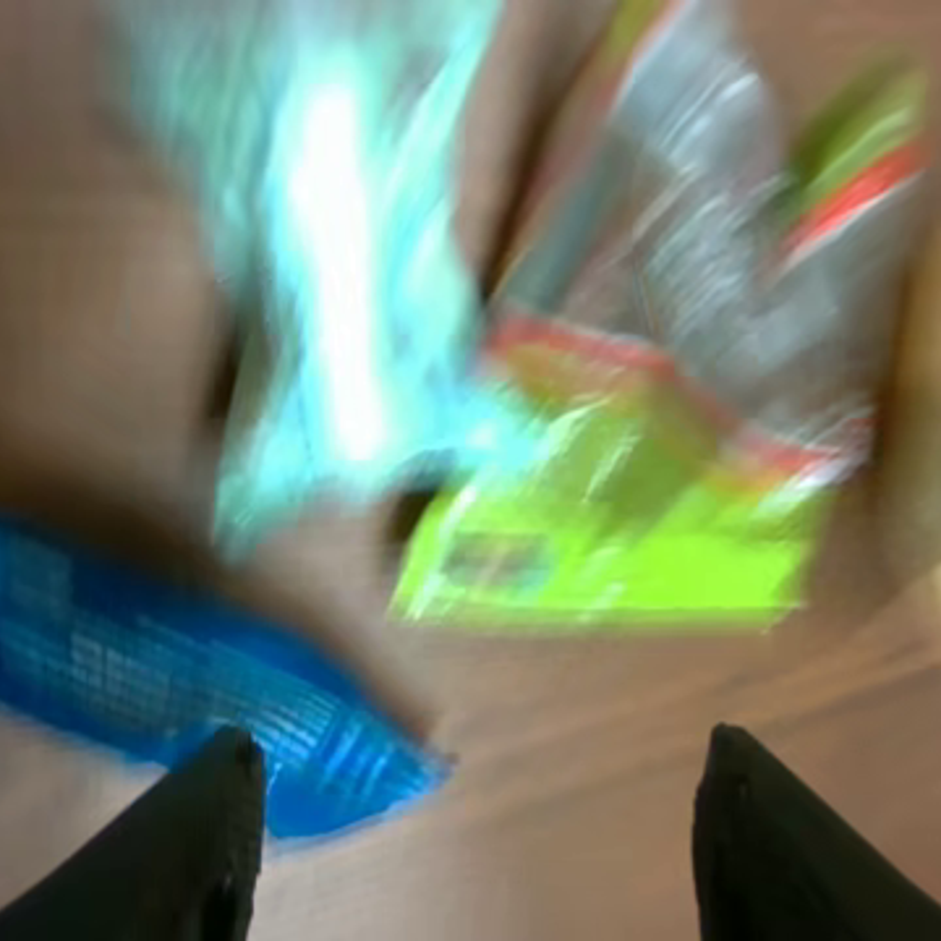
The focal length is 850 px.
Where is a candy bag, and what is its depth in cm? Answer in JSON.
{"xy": [693, 299], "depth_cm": 20.0}
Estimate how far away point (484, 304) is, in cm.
22.9
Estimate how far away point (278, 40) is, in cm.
16.4
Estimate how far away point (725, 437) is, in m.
0.213
